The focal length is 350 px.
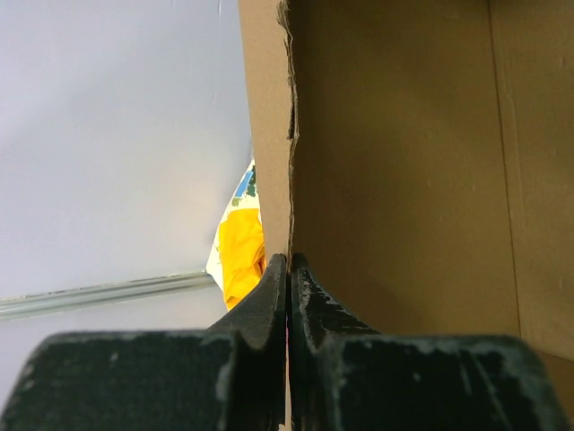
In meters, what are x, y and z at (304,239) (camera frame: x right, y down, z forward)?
(0.006, 0.013, 0.183)

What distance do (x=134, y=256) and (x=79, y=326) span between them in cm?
17.4

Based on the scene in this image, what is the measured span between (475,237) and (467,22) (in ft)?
0.469

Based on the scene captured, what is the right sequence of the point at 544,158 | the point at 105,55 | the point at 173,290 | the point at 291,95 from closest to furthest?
1. the point at 291,95
2. the point at 544,158
3. the point at 105,55
4. the point at 173,290

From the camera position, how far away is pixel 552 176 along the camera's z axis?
213 mm

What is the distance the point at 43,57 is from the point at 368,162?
542 millimetres

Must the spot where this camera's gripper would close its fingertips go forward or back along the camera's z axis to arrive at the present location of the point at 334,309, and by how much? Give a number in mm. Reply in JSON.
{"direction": "back", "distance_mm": 62}

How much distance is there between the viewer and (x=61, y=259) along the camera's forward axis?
27.58 inches

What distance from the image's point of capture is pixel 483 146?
231mm

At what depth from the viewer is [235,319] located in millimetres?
82

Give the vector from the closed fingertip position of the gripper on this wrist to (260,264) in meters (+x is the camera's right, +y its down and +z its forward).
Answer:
(-0.051, 0.064, 0.441)

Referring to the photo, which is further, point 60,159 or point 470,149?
point 60,159

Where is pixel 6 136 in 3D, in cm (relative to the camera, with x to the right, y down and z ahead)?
(-44.7, -12.3, 54.2)

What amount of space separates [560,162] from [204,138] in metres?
0.573

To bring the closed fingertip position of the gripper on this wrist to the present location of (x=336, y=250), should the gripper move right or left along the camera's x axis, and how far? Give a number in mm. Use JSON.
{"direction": "right", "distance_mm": 26}

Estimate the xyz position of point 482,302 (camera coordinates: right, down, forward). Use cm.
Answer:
(12.6, 5.8, 22.9)

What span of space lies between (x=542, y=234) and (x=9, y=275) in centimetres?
85.2

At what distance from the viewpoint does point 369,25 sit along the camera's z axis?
207mm

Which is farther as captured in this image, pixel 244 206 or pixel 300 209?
pixel 244 206

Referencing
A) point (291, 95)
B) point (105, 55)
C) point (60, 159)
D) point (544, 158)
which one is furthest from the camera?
point (60, 159)

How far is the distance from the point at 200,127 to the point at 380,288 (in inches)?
21.20

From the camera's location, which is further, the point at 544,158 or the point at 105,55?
the point at 105,55

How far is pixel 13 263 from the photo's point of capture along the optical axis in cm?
66.7

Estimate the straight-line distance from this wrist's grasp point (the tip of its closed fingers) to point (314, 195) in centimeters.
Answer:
5.1

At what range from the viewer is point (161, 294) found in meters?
0.819

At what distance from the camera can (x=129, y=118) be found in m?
0.593

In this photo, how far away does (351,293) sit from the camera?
0.194 meters
